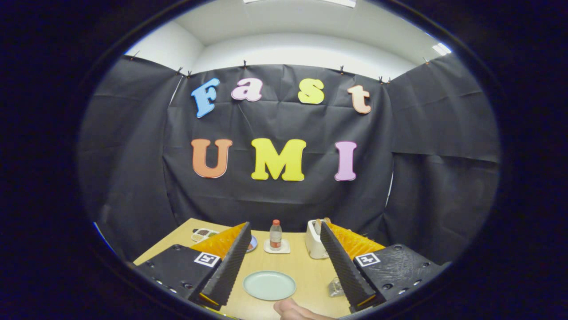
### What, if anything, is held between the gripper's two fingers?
The gripper is open and isn't holding anything.

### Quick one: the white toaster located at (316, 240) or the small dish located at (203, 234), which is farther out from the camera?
the small dish

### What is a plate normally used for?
A plate is normally used for serving or holding food.

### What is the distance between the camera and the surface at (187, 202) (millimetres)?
865 mm

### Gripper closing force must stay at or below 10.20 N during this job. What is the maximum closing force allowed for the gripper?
10.20 N

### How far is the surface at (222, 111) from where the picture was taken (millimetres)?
883 mm

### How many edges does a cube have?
12 edges

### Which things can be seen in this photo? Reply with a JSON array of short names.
["table", "plate", "bottle", "gripper fingers", "black curtain", "colourful letters", "hand", "ceiling light"]

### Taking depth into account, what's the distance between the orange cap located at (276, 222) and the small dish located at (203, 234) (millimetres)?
490 mm

